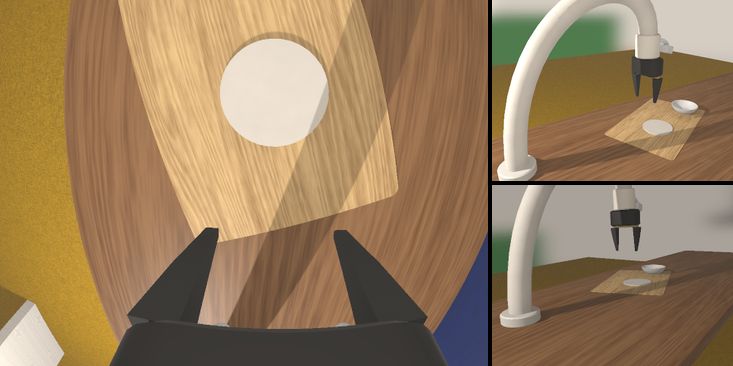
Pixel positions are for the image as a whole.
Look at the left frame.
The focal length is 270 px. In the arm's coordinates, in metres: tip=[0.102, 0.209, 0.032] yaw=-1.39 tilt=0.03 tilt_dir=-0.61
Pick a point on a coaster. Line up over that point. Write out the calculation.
Coaster: at (274, 92)
Going straight down, the gripper lands at: (271, 165)
Offset right in the image ≈ -0.001 m
Offset up in the image ≈ 0.072 m
Image right, in the arm's axes = (cos(yaw), sin(yaw)) = (cos(-1.39), sin(-1.39)) = (0.180, -0.984)
Image up, in the arm's axes = (-sin(yaw), cos(yaw)) = (0.984, 0.180)
Move = offset right × image right + offset up × image up = -0.001 × (0.180, -0.984) + 0.072 × (0.984, 0.180) = (0.071, 0.014) m
Goal = tip + move = (0.102, 0.209) + (0.071, 0.014) = (0.173, 0.223) m
Distance to move = √(0.071² + 0.014²) = 0.072 m
Lined up to begin with (within 0.02 m)? 0.072 ≥ 0.02, so no
